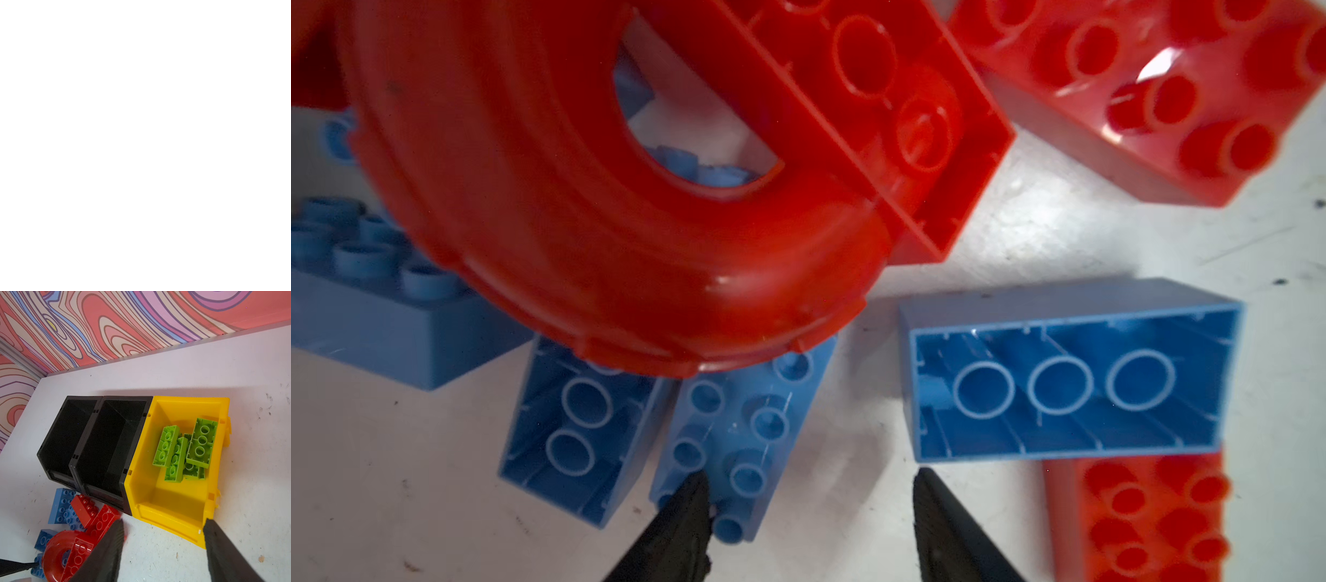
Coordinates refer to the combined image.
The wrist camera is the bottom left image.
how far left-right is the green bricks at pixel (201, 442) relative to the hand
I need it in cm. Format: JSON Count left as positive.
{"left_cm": -5.3}
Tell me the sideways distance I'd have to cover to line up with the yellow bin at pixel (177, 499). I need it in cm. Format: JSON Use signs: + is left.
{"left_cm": -2.0}
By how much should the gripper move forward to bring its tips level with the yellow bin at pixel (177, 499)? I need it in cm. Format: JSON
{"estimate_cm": 13.6}
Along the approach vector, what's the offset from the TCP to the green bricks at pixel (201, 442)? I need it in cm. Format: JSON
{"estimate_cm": 15.3}
